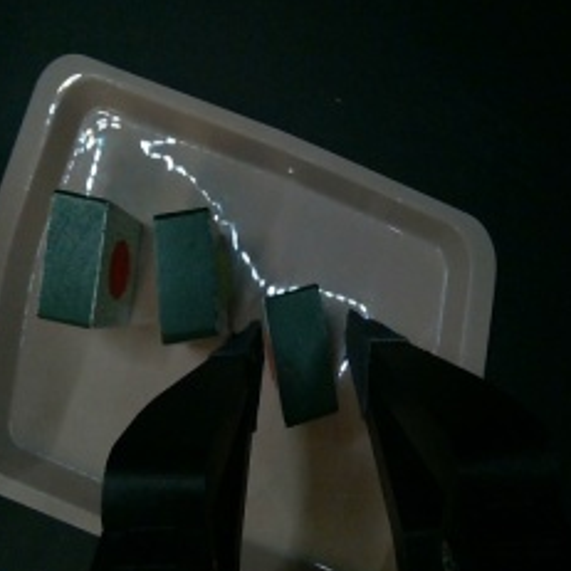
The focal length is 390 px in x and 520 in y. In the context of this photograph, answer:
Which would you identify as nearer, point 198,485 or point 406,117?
point 198,485

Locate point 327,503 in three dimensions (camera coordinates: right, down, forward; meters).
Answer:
(0.020, 0.079, 0.186)

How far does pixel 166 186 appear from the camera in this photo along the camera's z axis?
0.630 feet

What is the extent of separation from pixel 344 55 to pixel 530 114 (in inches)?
3.91

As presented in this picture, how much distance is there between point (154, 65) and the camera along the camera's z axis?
0.636 ft

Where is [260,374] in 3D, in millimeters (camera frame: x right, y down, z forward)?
(-9, 25, 142)

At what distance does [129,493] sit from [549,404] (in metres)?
0.204

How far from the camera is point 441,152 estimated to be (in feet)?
0.643

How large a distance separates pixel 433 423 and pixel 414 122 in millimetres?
149

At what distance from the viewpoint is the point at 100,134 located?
0.631 ft

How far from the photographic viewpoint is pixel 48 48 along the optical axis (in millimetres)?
193

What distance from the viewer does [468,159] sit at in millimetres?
196

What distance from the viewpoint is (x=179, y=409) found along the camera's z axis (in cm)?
8.5

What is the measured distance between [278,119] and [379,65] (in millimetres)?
57

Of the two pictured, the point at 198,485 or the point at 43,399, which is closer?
the point at 198,485

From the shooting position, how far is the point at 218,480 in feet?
0.259

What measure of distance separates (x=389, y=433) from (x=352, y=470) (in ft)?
0.262

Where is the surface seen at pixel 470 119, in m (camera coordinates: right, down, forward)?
(0.095, -0.064, 0.198)

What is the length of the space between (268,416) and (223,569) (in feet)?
0.324

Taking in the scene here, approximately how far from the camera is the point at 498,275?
194 millimetres

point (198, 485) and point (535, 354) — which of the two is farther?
point (535, 354)
